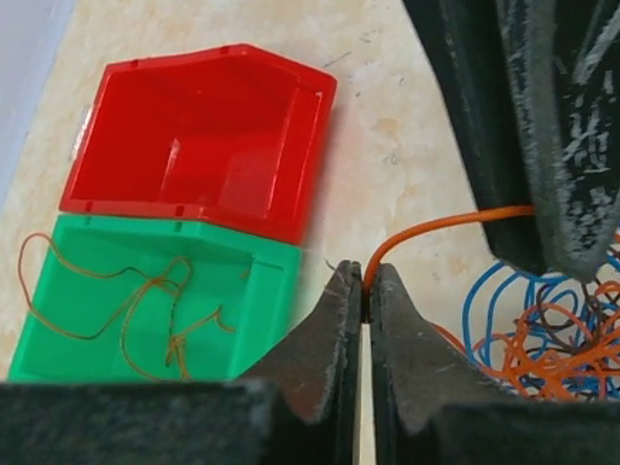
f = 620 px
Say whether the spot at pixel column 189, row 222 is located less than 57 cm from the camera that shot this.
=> Yes.
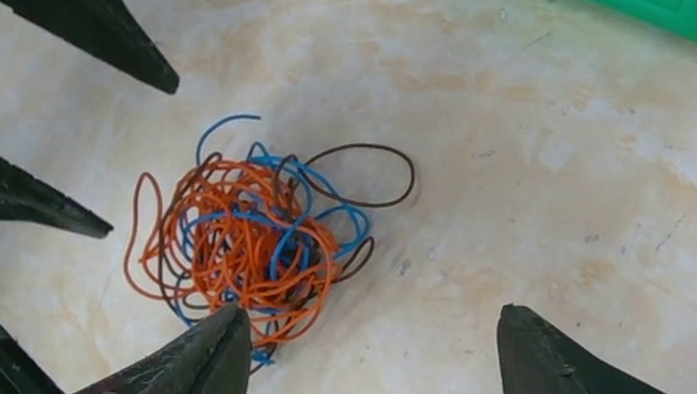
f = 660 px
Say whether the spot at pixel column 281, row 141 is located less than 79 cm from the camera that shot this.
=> Yes.
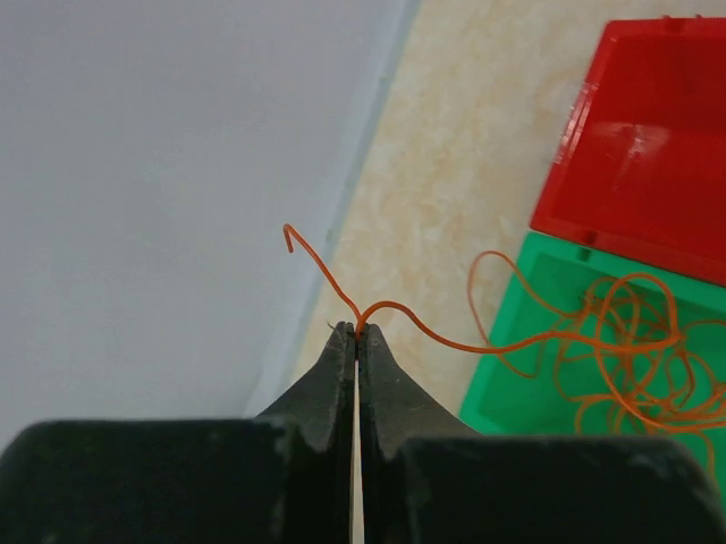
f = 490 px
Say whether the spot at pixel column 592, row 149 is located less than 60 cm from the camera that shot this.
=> Yes.
